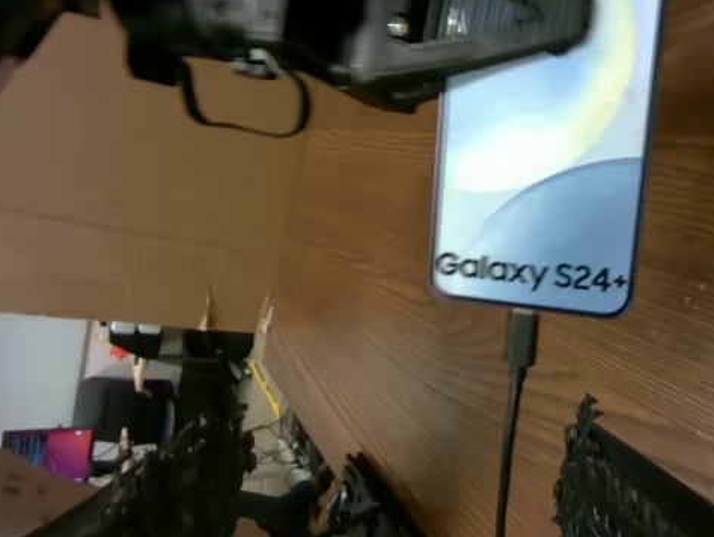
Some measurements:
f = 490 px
### Quick one: gripper-relative move to the phone at (547,115), all three components? A rough figure will do.
Move 50 mm to the right, 47 mm up and 110 mm forward.

